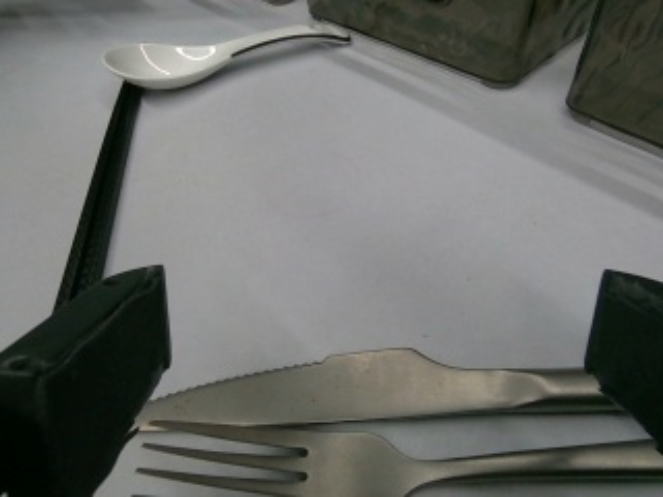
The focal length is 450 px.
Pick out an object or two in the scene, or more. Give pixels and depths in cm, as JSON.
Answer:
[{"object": "steel knife", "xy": [380, 382], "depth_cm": 12.8}, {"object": "white counter", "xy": [359, 226], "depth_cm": 16.7}]

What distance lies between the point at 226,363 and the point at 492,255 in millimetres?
93

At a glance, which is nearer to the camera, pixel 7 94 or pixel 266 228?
pixel 266 228

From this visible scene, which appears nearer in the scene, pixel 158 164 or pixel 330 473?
pixel 330 473

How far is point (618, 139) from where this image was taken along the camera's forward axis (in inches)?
7.08

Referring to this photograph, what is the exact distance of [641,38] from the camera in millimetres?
155

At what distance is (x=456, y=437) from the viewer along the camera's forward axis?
0.116 m

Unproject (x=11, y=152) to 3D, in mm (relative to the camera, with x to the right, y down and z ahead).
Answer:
(-168, -50, 234)

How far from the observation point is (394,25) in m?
0.237

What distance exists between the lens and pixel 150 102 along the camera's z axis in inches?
9.74

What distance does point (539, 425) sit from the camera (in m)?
0.116

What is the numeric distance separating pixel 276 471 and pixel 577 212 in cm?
13.1

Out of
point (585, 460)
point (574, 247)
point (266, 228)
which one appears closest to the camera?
point (585, 460)

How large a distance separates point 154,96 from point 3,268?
122 mm

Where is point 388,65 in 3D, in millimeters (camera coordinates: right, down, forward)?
(30, -97, 237)

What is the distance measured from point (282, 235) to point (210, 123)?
9.0 cm

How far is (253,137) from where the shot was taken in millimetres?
213

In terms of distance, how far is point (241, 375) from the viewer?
135 millimetres
